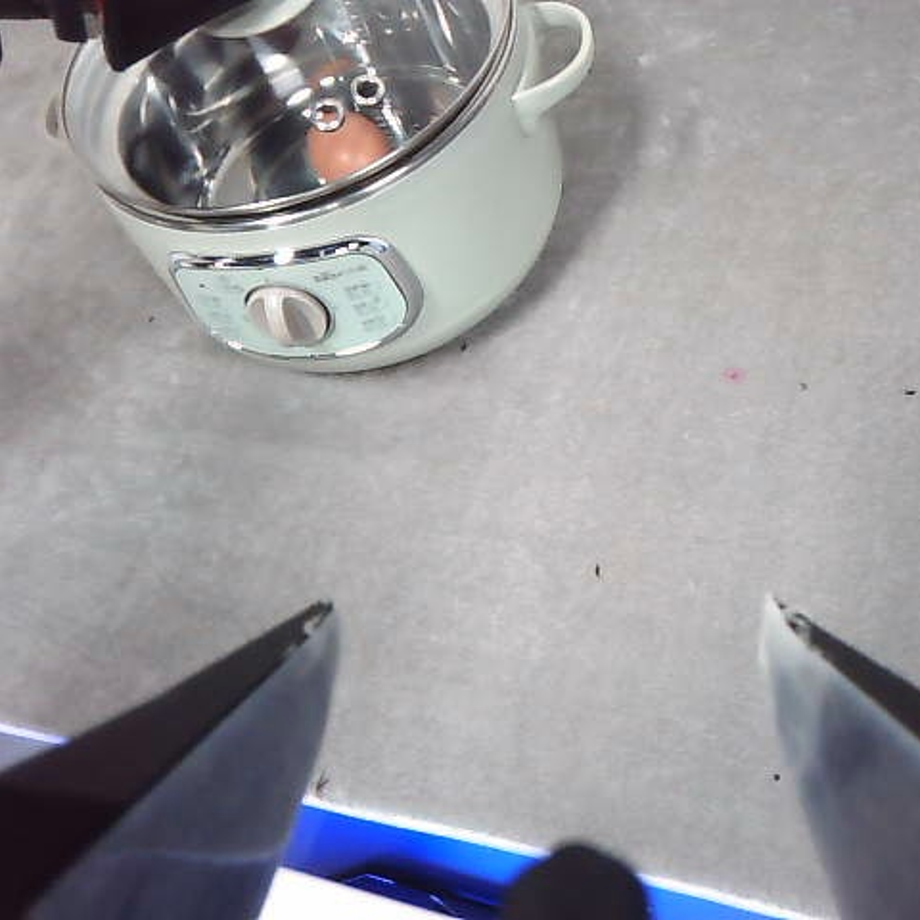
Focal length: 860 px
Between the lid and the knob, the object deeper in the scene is the lid.
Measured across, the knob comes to 3.8 cm.
